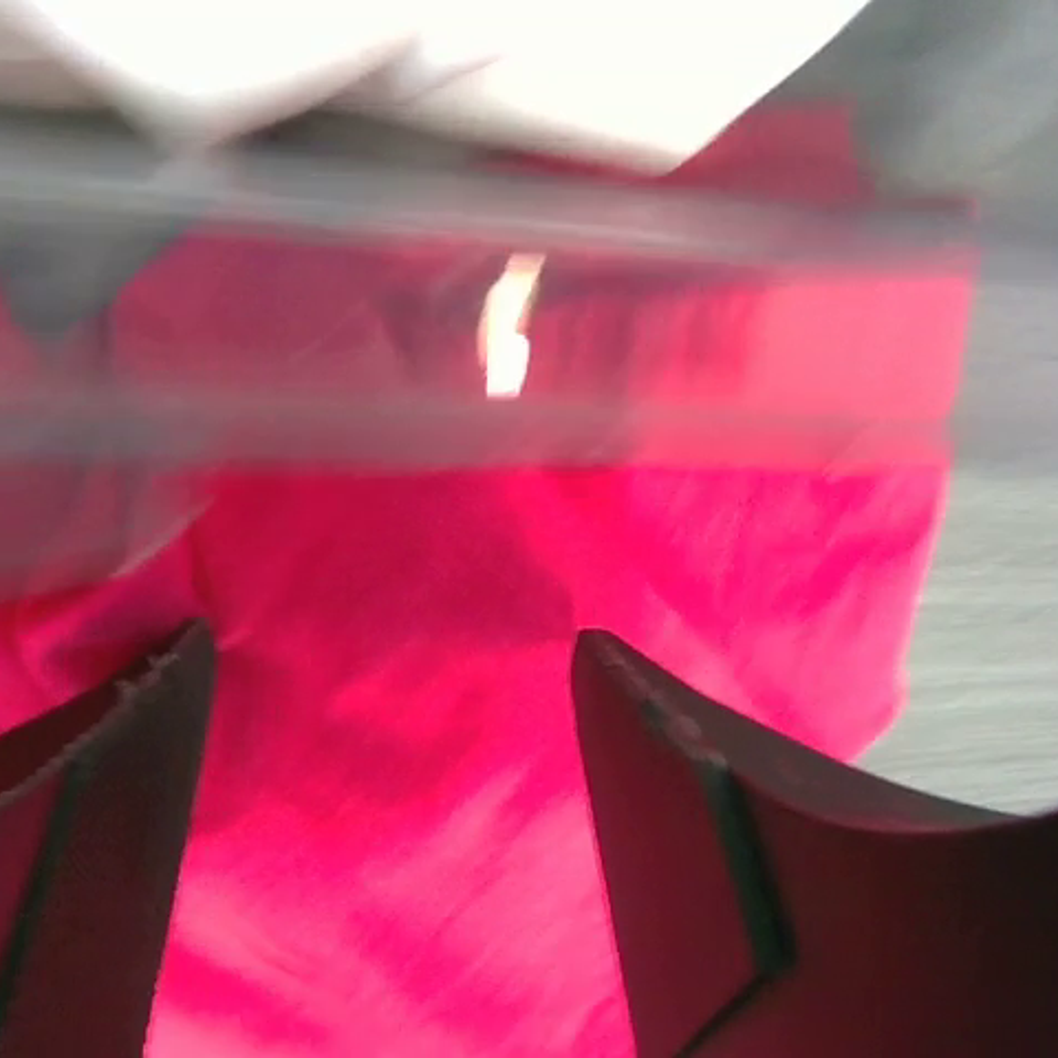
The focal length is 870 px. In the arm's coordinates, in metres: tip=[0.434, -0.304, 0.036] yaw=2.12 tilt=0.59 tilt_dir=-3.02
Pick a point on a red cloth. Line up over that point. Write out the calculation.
Red cloth: pixel (395, 891)
Where the gripper would land: (385, 616)
Gap right in the image: about 0.001 m
Gap up in the image: about -0.060 m
Image right, in the arm's axes = (cos(yaw), sin(yaw)) = (cos(2.12), sin(2.12)) = (-0.522, 0.853)
Image up, in the arm's axes = (-sin(yaw), cos(yaw)) = (-0.853, -0.522)
Move = gap right * image right + gap up * image up = 0.001 * (-0.522, 0.853) + (-0.060) * (-0.853, -0.522) = (0.051, 0.032) m
Goal = tip + move = (0.434, -0.304) + (0.051, 0.032) = (0.485, -0.272) m
Length of the move = sqrt(0.051^2 + 0.032^2) = 0.060 m
Lined up before the move (within 0.02 m)? 0.060 >= 0.02, so no
